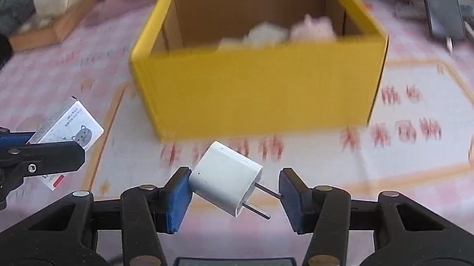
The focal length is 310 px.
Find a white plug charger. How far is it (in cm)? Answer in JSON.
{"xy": [226, 178], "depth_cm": 13.0}
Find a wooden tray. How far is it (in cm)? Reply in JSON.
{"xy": [56, 22], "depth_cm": 54.1}
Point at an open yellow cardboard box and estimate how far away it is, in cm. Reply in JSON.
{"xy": [265, 92], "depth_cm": 28.6}
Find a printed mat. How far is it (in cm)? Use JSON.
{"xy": [427, 137], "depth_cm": 30.2}
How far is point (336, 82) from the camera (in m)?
0.279
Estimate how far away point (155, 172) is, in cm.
31.0
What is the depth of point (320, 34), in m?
0.316
